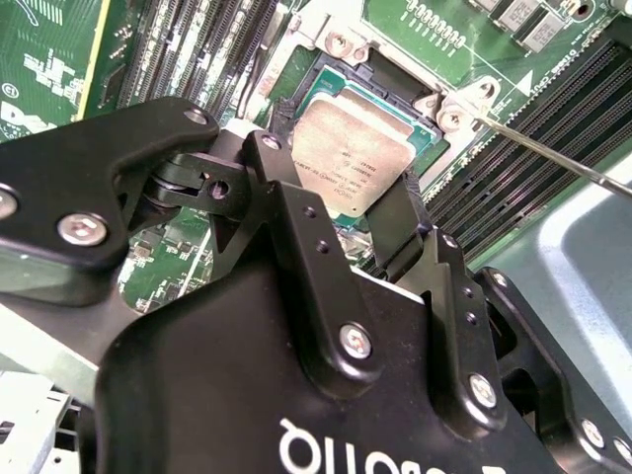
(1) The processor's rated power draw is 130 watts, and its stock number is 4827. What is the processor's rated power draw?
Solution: The processor's rated power draw is 130 watts.
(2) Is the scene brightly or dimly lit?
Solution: Brightly lit.
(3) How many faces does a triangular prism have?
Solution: A triangular prism has five faces.
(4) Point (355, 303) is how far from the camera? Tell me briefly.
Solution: The camera is separated from point (355, 303) by 7.6 cm.
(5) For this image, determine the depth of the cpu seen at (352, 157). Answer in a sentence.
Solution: The photo places the cpu seen at (352, 157) at a depth of 14.0 cm.
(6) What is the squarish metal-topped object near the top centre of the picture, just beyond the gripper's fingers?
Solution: It is a computer processor chip.
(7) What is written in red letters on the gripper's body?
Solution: The letters are white, not red.
